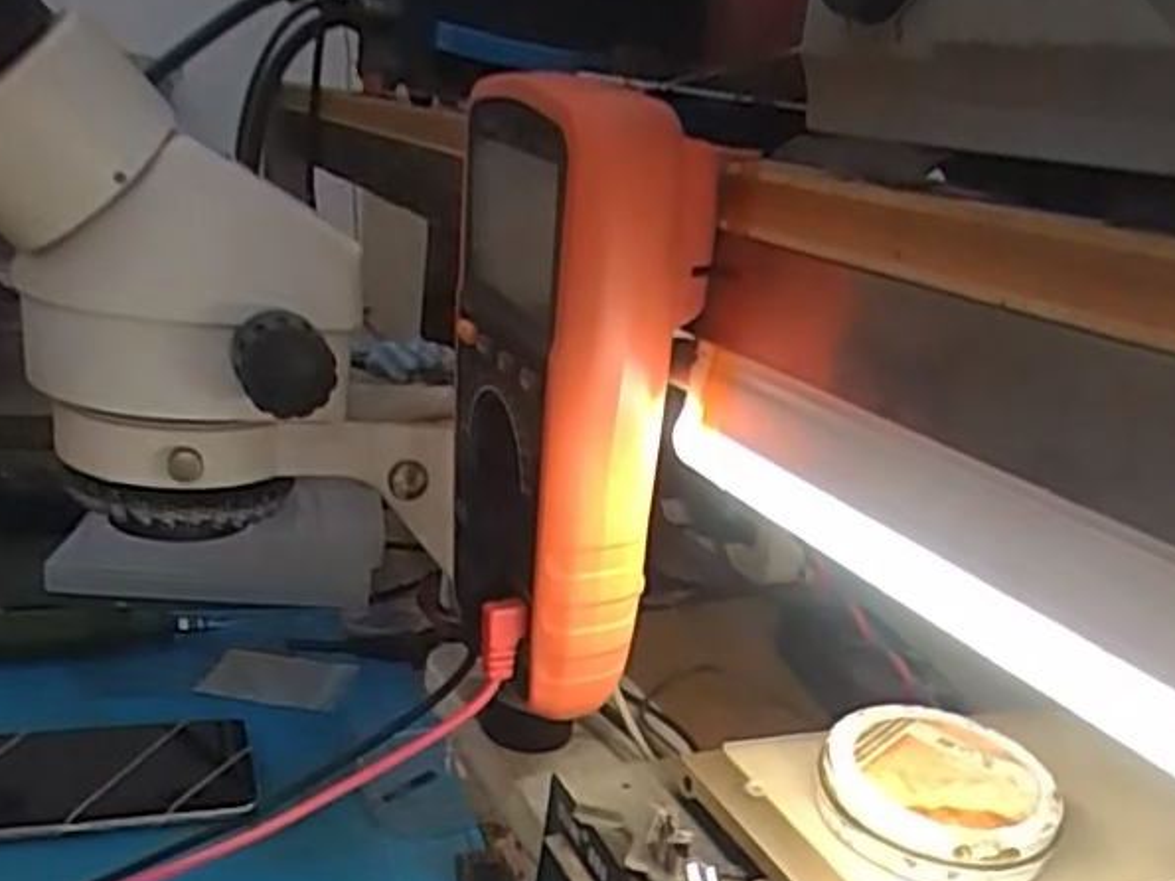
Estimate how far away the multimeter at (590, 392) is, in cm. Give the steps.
Opposite edges: (594, 76), (565, 720)
Actual size ~ 19.6 cm
Apparent size = sqrt((594 - 565)**2 + (720 - 76)**2) = 645 px
Focal length ~ 1130 px
Depth = focal length * actual size / apparent size = 1130 * 19.6 / 645 = 34.3 cm
